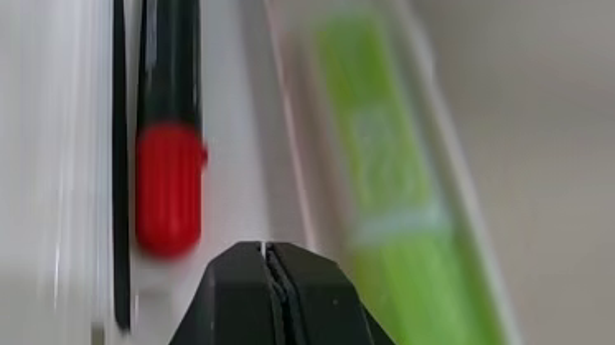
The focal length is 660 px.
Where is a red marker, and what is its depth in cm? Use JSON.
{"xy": [172, 151], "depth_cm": 16.3}
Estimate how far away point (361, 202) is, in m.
0.159
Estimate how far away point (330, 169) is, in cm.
16.6
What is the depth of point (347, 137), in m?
0.169
